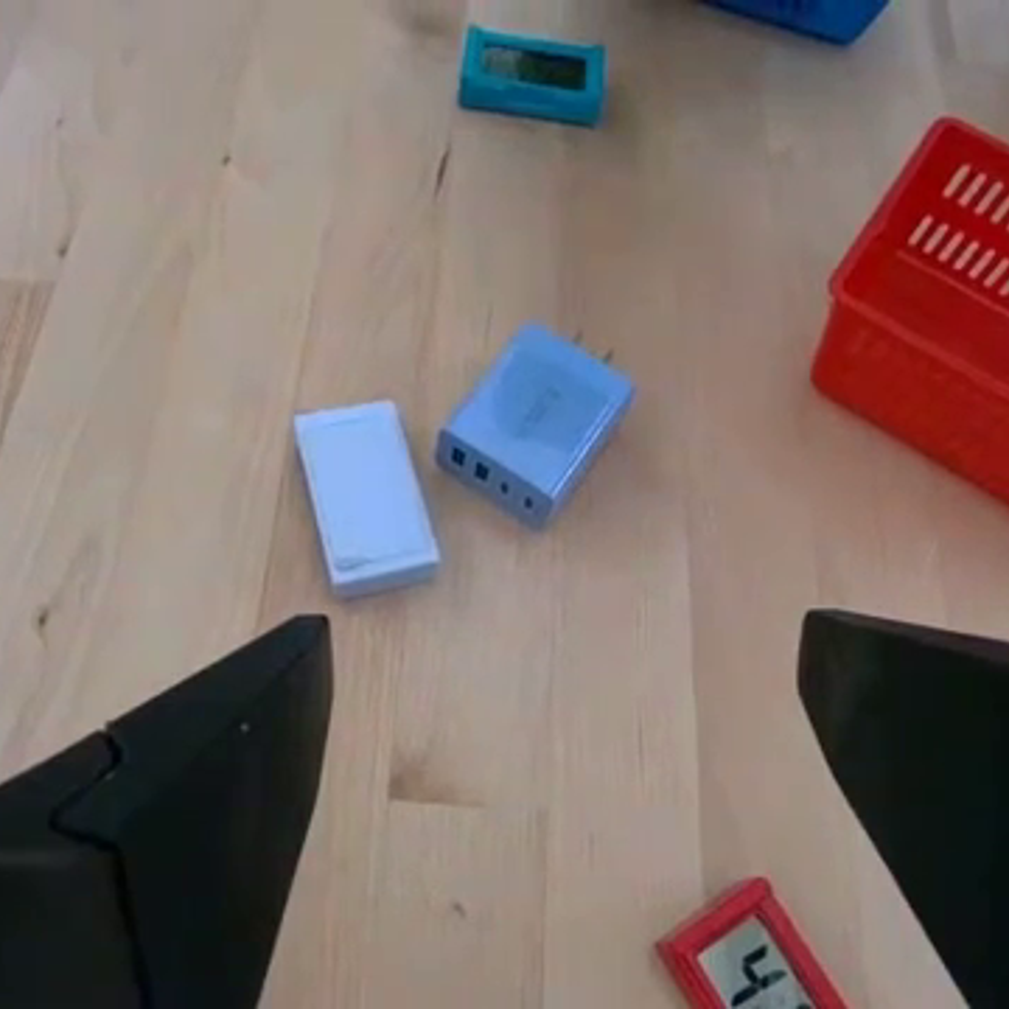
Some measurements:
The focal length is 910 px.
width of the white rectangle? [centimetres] Approximately 3.5 centimeters.
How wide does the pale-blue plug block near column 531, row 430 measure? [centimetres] Approximately 4.4 centimeters.
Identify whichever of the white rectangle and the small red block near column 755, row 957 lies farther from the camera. The white rectangle.
